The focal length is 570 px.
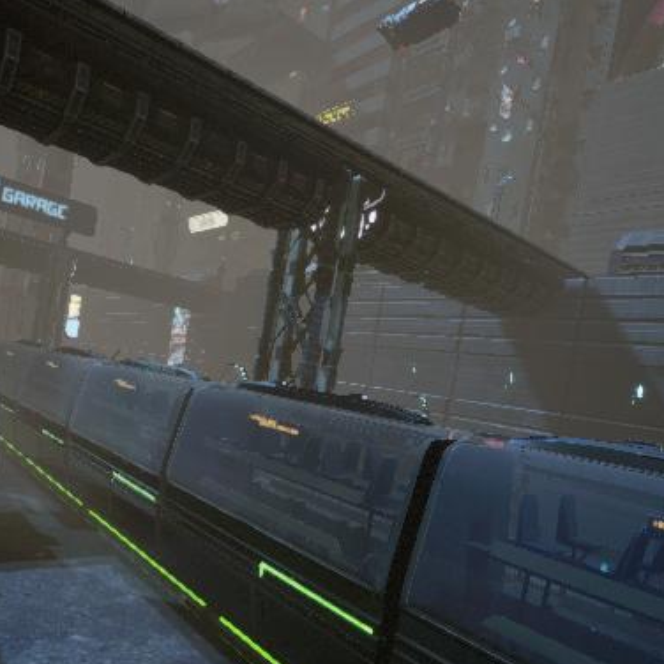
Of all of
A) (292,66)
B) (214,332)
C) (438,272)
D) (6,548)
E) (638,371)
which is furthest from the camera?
(292,66)

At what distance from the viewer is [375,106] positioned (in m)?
53.6

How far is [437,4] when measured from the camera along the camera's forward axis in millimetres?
30700

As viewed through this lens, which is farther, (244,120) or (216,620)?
(244,120)

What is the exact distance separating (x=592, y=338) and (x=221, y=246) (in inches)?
2213

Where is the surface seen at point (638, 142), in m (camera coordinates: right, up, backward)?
(18.38, 11.08, -37.10)

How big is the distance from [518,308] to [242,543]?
1795cm

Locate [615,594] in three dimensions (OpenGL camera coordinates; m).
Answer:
(3.35, -3.13, -6.51)

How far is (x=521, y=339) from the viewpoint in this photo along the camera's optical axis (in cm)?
2743

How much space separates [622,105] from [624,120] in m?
1.10

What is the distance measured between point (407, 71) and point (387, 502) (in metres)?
49.3

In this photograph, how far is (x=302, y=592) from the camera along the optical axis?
998cm

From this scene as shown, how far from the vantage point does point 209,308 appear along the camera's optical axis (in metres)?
48.3

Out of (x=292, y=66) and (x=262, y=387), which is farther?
(x=292, y=66)

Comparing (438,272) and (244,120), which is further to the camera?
(438,272)

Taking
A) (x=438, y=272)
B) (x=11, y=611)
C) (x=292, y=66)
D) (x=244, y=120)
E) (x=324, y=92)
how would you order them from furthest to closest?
(x=292, y=66) → (x=324, y=92) → (x=438, y=272) → (x=244, y=120) → (x=11, y=611)

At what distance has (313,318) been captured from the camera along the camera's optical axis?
1759 cm

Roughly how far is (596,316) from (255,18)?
45581mm

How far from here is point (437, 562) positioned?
28.5 ft

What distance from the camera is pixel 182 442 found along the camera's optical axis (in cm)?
1471

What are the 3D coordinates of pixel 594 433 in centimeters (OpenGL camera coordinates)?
(1095, -440, -2392)

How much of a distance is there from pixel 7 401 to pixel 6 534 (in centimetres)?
1331

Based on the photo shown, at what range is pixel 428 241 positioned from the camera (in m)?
20.3
